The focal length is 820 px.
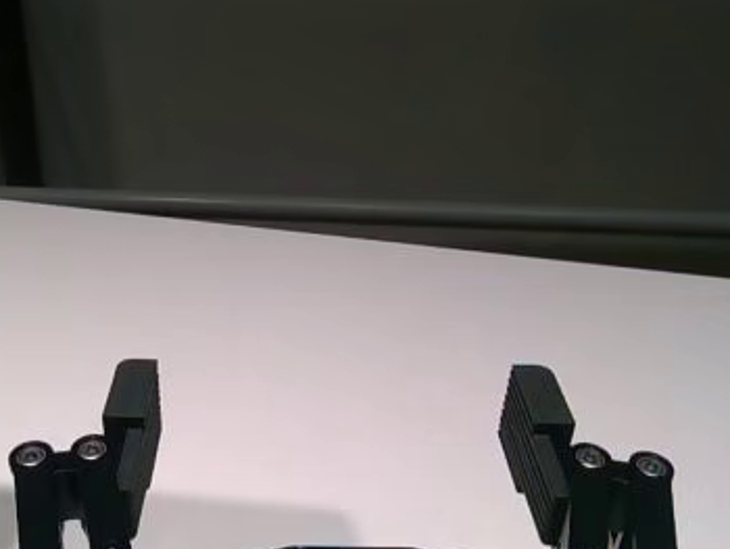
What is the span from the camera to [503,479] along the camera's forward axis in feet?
1.025

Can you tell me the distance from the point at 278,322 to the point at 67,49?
64.3cm

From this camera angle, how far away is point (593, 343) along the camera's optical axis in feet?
1.288

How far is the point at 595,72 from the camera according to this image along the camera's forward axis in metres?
0.901

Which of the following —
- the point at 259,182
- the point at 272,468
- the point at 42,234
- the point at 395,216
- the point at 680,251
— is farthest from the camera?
the point at 259,182

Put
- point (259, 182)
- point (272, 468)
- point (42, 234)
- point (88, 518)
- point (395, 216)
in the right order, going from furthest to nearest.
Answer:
1. point (259, 182)
2. point (395, 216)
3. point (42, 234)
4. point (272, 468)
5. point (88, 518)

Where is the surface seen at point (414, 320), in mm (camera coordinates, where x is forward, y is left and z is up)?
(402, -23, -22)

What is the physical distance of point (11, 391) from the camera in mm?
337

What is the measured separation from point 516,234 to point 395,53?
0.233m

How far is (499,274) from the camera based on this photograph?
44.4 cm

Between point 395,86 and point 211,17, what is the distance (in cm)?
21.2

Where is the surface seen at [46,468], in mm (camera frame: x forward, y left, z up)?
(135, 54, -33)

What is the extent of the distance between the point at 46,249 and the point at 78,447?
1.080 ft

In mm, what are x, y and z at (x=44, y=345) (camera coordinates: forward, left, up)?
(367, 148, -33)

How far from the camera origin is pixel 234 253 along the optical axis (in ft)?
1.474

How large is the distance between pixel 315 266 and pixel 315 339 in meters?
0.068

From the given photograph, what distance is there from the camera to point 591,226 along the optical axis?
2.624ft

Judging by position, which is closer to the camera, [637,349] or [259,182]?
[637,349]

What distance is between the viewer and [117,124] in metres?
0.939

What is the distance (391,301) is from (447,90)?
54.7 centimetres

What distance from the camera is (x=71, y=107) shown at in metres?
0.932
